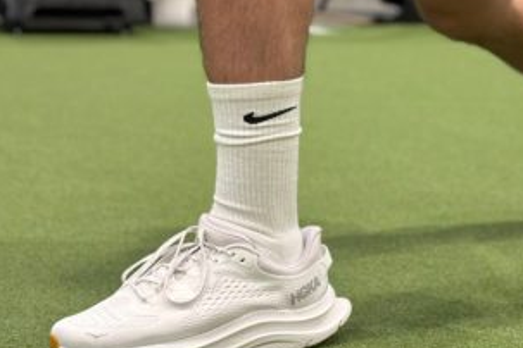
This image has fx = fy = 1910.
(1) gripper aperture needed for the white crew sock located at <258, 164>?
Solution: 0.08 metres
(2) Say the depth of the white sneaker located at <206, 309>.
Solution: 1.80 metres
